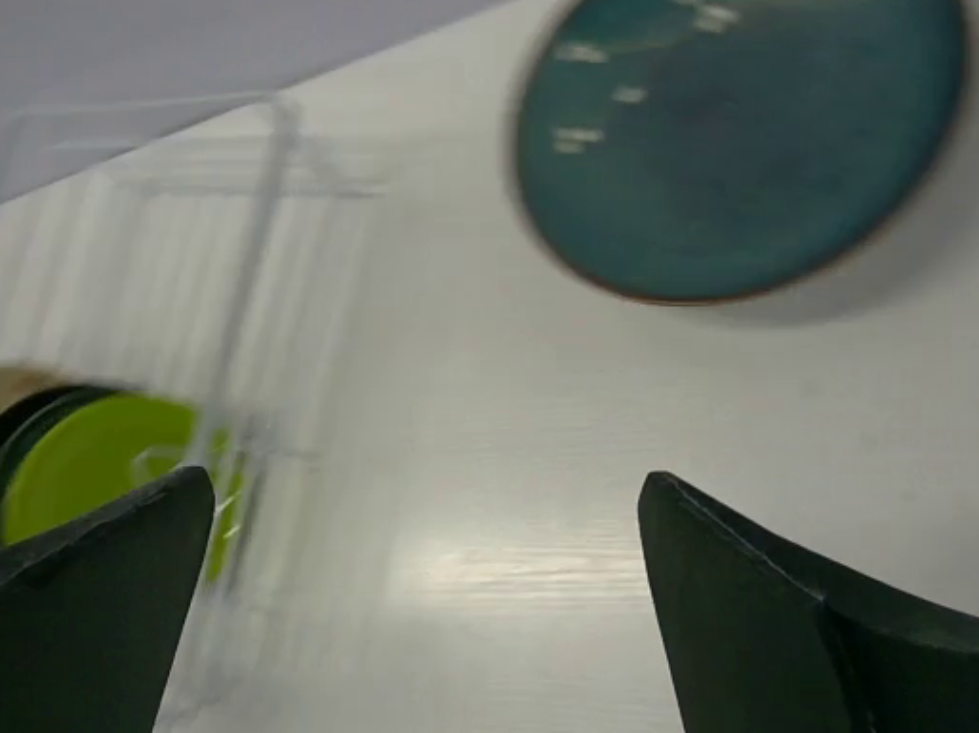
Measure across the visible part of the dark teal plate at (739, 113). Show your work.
Real size ≈ 20.9 cm
Edges: (517, 121), (955, 121)
Apparent size = 955 - 517 = 438 px
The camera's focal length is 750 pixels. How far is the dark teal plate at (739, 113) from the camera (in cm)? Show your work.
Depth = focal length × real size / apparent size = 750 × 20.9 / 438 = 35.8 cm
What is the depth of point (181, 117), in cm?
63.1
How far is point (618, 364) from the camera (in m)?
0.411
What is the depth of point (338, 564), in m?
0.480
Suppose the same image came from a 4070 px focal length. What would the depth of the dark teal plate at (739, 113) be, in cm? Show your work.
Depth = focal length × real size / apparent size = 4070 × 20.9 / 438 = 194.2 cm
